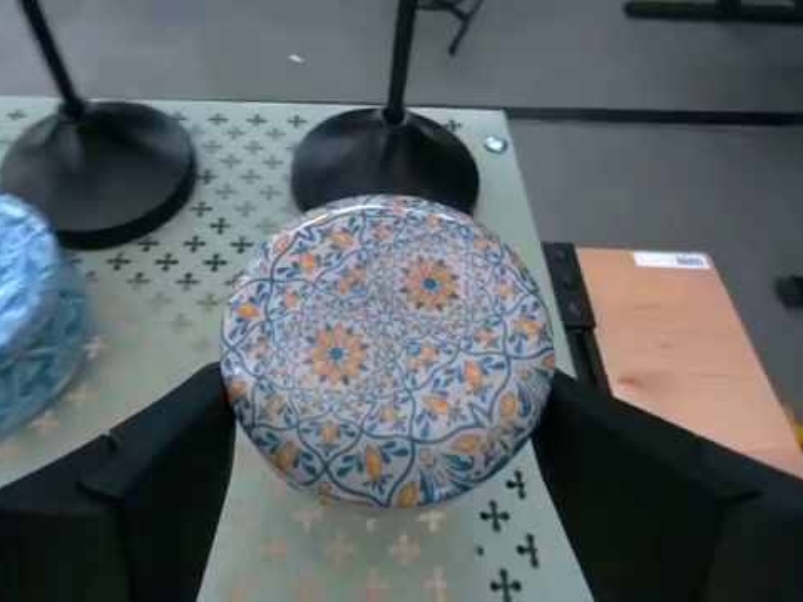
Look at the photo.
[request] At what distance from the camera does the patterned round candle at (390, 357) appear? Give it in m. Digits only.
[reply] 0.100
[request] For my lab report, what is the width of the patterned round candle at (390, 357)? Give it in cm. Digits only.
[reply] 6.2
